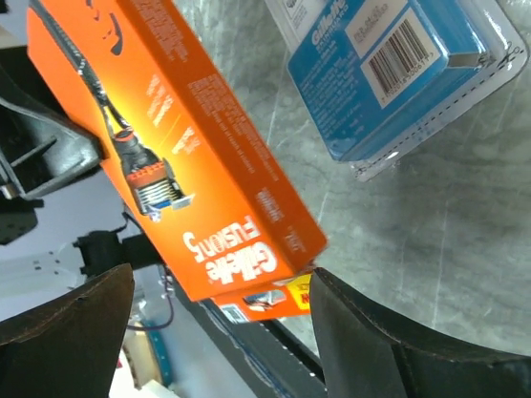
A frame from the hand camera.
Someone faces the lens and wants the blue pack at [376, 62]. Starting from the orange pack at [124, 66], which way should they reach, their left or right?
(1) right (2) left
2

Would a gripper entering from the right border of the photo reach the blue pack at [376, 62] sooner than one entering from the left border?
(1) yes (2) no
1

